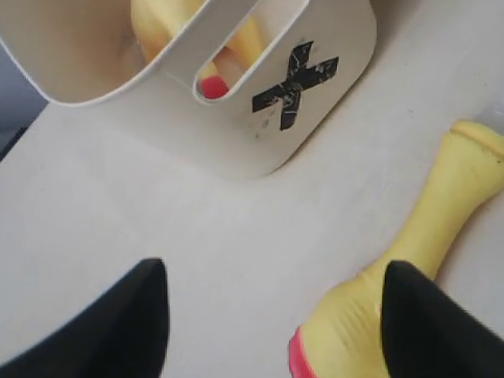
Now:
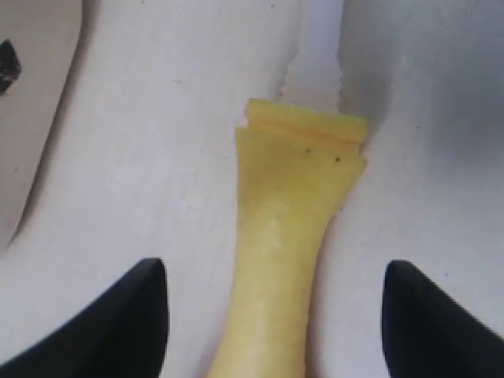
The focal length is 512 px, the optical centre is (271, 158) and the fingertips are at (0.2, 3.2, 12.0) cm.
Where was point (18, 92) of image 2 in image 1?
[327, 85]
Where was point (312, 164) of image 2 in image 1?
[482, 159]
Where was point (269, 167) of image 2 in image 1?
[455, 154]
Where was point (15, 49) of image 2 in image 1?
[337, 63]
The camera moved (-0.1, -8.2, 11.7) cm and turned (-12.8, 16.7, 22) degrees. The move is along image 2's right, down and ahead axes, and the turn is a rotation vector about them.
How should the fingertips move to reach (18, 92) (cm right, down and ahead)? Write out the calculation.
In image 1: (327, 85)
Lens distortion: small
Without the rotation = (327, 85) rotated by (12.8, -16.7, -22) degrees = (121, -26)
Disparity in y = -26 - 92 = -118 px
Pixels from centre = -26 - 158 = -184 px
Depth = (focal length * move down - pixels from centre * move ahead) / disparity = (512 * (-8.2) - (-184) * 11.7) / (-118) = (-4198.4 - (-2152.8)) / (-118) = -2045.6 / (-118) = 17.3 cm
Right of the camera = (x - centre x) * depth / focal length = (18 - 271) * 17.3 / 512 = -8.5 cm
Down from the camera = (y - centre y) * depth / focal length = (92 - 158) * 17.3 / 512 = -2.2 cm
From the fingertips = (right, down, depth) - fingertips = (-8.5, -2.2, 17.3) - (0.2, 3.2, 12.0) = (-8.7, -5.4, 5.3) cm
Between the fingers? no
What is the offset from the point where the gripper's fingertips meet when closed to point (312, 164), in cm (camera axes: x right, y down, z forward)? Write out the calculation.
In image 1: (482, 159)
Lens distortion: small
Without the rotation = (482, 159) rotated by (12.8, -16.7, -22) degrees = (294, -1)
Disparity in y = -1 - 164 = -165 px
Pixels from centre = -1 - 158 = -159 px
Depth = (focal length * move down - pixels from centre * move ahead) / disparity = (512 * (-8.2) - (-159) * 11.7) / (-165) = (-4198.4 - (-1860.3)) / (-165) = -2338.1 / (-165) = 14.2 cm
Right of the camera = (x - centre x) * depth / focal length = (312 - 271) * 14.2 / 512 = 1.1 cm
Down from the camera = (y - centre y) * depth / focal length = (164 - 158) * 14.2 / 512 = 0.2 cm
From the fingertips = (right, down, depth) - fingertips = (1.1, 0.2, 14.2) - (0.2, 3.2, 12.0) = (0.9, -3.0, 2.2) cm
Between the fingers? no
